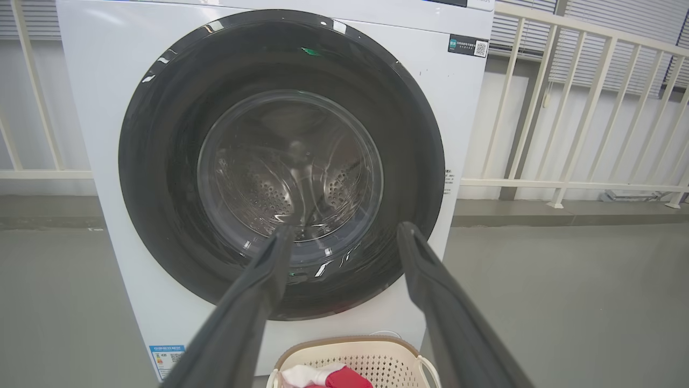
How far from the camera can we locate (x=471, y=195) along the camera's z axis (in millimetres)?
1615

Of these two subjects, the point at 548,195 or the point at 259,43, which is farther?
the point at 548,195

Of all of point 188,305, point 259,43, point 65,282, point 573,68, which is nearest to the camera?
point 259,43

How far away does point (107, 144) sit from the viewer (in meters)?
0.36

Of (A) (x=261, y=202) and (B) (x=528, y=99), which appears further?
(B) (x=528, y=99)

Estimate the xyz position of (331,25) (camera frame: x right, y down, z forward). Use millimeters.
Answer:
(-15, -198, 315)

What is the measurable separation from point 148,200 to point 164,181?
3.3 centimetres

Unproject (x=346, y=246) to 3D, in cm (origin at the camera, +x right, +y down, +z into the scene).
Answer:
(0.4, 10.8, 49.6)

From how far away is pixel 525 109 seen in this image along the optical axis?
144.5cm

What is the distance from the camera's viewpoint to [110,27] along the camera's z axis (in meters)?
0.31

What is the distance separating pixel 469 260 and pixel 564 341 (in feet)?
1.37

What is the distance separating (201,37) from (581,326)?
1.15m

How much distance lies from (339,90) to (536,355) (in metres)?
0.82

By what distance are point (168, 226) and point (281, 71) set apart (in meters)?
0.28

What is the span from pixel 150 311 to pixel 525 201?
6.273ft

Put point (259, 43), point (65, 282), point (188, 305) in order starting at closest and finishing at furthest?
point (259, 43) < point (188, 305) < point (65, 282)

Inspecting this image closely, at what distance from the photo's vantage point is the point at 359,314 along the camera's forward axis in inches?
21.28

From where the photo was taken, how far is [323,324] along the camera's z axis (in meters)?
0.53

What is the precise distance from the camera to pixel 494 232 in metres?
1.32

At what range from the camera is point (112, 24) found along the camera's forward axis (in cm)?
31.2

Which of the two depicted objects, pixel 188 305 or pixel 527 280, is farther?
pixel 527 280

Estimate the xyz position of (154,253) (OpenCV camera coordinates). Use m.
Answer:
(-0.292, 0.099, 0.400)

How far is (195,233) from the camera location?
412 mm
